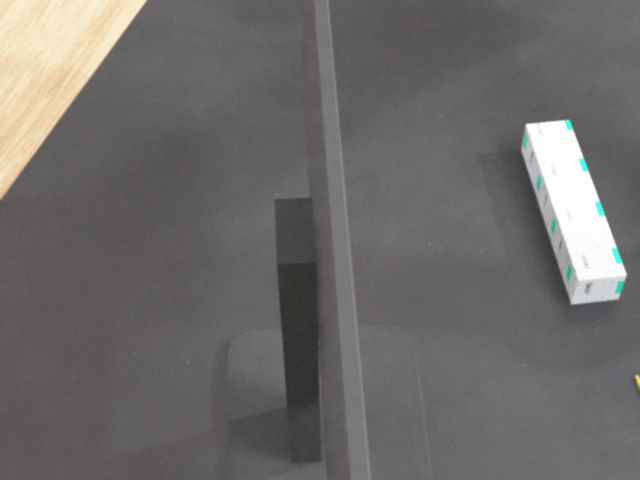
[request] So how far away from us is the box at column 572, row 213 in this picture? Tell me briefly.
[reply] Depth: 104.0 cm.
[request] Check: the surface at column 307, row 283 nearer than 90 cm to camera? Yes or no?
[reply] yes
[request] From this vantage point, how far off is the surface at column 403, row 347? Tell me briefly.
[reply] It's about 98.3 cm away.
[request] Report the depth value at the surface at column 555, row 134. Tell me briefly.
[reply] It's about 110.6 cm away.
